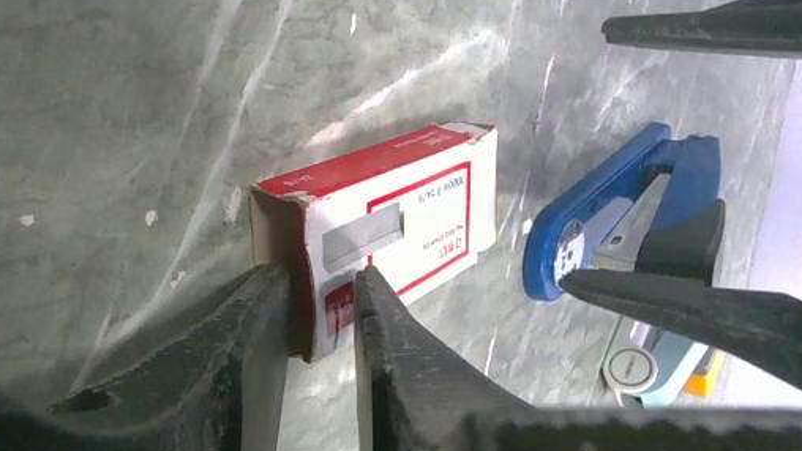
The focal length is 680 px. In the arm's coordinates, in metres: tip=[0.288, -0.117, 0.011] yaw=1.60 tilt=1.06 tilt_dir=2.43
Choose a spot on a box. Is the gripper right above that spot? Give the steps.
Box: at (387, 208)
Going straight down, the gripper lands at: (317, 277)
Gap right in the image ≈ 0.018 m
Gap up in the image ≈ 0.013 m
Image right, in the arm's axes = (cos(yaw), sin(yaw)) = (cos(1.60), sin(1.60)) = (-0.029, 1.000)
Image up, in the arm's axes = (-sin(yaw), cos(yaw)) = (-1.000, -0.029)
Move = gap right * image right + gap up * image up = 0.018 * (-0.029, 1.000) + 0.013 * (-1.000, -0.029) = (-0.014, 0.018) m
Target = tip + move = (0.288, -0.117) + (-0.014, 0.018) = (0.274, -0.099) m
Length of the move = sqrt((-0.014)^2 + 0.018^2) = 0.023 m
Lined up (within 0.02 m)? 0.023 >= 0.02, so no
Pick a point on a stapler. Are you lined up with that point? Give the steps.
Stapler: at (638, 218)
Going straight down, the gripper lands at: (317, 277)
Gap right in the image ≈ 0.198 m
Gap up in the image ≈ -0.018 m (measured parallel to the ground, though from here the point appears above the landing spot)
Image right, in the arm's axes = (cos(yaw), sin(yaw)) = (cos(1.60), sin(1.60)) = (-0.029, 1.000)
Image up, in the arm's axes = (-sin(yaw), cos(yaw)) = (-1.000, -0.029)
Move = gap right * image right + gap up * image up = 0.198 * (-0.029, 1.000) + (-0.018) * (-1.000, -0.029) = (0.012, 0.199) m
Target = tip + move = (0.288, -0.117) + (0.012, 0.199) = (0.300, 0.082) m
Length of the move = sqrt(0.012^2 + 0.199^2) = 0.199 m
Lined up (within 0.02 m)? 0.199 >= 0.02, so no
